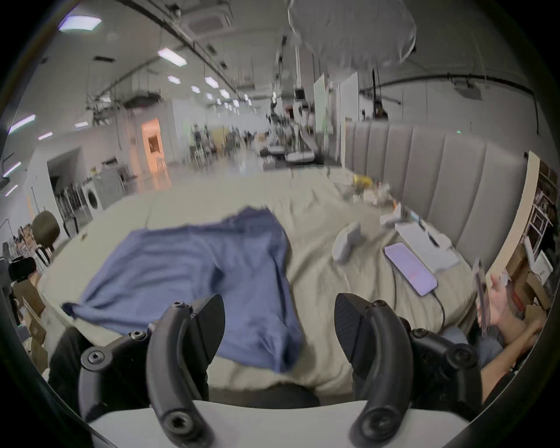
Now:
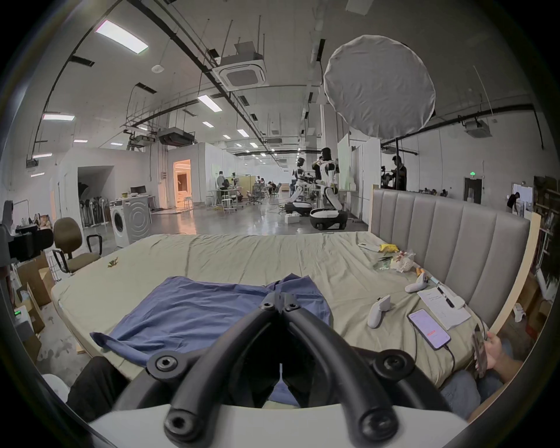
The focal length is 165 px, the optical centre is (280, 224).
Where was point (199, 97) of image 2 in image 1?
[161, 52]
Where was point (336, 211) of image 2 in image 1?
[312, 152]
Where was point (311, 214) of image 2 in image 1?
[286, 157]
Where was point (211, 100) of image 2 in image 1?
[174, 53]
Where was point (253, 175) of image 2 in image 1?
[226, 125]
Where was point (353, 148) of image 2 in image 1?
[330, 90]
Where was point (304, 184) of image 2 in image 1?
[279, 128]
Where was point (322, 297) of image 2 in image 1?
[281, 228]
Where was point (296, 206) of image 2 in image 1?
[271, 151]
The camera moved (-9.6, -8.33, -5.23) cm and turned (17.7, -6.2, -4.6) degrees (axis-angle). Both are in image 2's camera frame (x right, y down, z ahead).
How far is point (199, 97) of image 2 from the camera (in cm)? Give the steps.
In image 1: (161, 52)
Lens distortion: too large to triangulate
Depth ≈ 325.6 cm
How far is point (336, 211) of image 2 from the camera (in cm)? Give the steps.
In image 1: (312, 152)
Lens distortion: small
With the camera's turn undone = (312, 152) rotated by (-17.7, 6.2, 4.6) degrees = (331, 209)
Parallax in x = 331 − 336 = -5 px, too small to triangulate
Depth ≈ 300.6 cm
